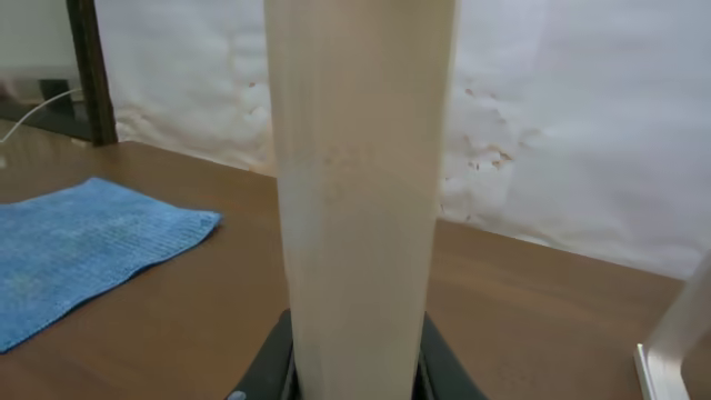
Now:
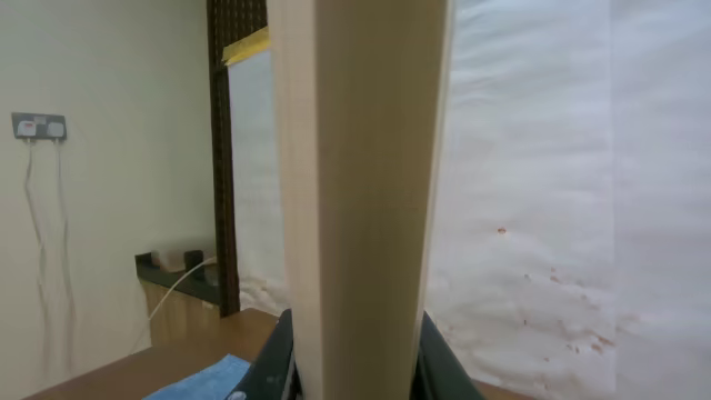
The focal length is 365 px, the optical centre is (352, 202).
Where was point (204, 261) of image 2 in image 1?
[69, 92]
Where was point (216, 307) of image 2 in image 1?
[88, 143]
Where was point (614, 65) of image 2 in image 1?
out of view
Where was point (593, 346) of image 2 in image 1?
[494, 161]
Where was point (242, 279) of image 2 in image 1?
[117, 107]
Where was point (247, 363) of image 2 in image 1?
[118, 187]
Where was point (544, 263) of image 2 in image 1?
[462, 74]
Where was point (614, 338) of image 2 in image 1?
[515, 153]
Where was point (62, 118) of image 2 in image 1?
out of view
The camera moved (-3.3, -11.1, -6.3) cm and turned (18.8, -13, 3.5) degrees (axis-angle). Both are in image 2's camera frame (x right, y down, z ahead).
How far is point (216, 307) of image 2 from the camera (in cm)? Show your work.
Match in image 1: (88, 143)
Lens distortion: small
Without the rotation = (88, 143) rotated by (-18.8, 13, -3.5) degrees = (198, 276)
Disparity in y = 276 - 307 = -31 px
Pixels from centre = 276 - 202 = 74 px
Depth = (focal length × move down - pixels from centre × move ahead) / disparity = (365 × (-11.1) - 74 × (-6.3)) / (-31) = (-4051.5 - (-466.2)) / (-31) = -3585.3 / (-31) = 115.7 cm
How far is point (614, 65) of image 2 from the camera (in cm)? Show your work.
Match in image 1: out of view, so can't triangulate
Depth ≈ 45.0 cm
